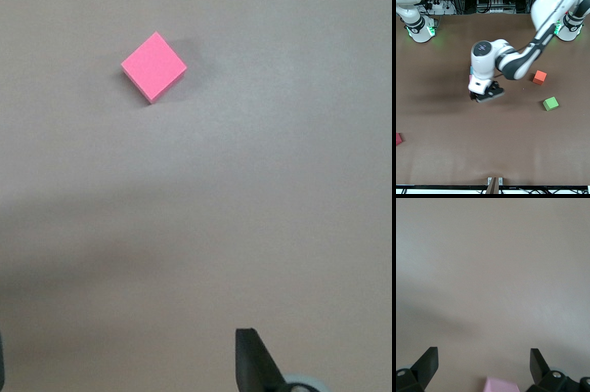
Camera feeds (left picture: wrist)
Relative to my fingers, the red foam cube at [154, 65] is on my right.
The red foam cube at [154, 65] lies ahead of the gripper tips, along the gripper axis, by 34.6 cm.
